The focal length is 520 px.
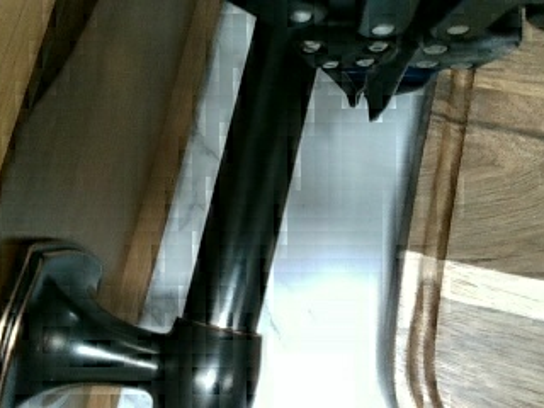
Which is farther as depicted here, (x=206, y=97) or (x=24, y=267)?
(x=206, y=97)

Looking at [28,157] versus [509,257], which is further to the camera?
[509,257]

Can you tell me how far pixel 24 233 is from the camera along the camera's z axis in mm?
121

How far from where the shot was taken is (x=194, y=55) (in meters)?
0.223

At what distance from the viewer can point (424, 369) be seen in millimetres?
204

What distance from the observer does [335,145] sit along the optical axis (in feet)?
0.752

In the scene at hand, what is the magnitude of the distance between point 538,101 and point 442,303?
0.091 metres

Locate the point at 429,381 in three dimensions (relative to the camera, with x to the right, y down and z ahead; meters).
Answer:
(0.060, 0.068, 0.203)

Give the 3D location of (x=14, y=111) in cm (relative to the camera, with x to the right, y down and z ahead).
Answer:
(-5.1, -1.8, 10.4)

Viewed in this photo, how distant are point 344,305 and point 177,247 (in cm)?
7.4

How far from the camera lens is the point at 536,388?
19.8 centimetres

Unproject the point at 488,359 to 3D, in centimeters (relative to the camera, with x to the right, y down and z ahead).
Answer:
(8.2, 5.9, 20.1)

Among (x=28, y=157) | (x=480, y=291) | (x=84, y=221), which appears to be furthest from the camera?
(x=480, y=291)

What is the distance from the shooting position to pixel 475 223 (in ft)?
0.686

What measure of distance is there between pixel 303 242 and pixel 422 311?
0.055m

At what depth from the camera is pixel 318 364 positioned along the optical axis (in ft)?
0.703

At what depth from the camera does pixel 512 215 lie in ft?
0.685

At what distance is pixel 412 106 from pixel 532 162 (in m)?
0.053

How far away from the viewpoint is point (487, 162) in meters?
0.213

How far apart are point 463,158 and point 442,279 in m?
0.049

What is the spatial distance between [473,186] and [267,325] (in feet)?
0.330

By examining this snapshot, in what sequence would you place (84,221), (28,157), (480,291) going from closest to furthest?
(28,157) → (84,221) → (480,291)

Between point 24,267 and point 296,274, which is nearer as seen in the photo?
point 24,267
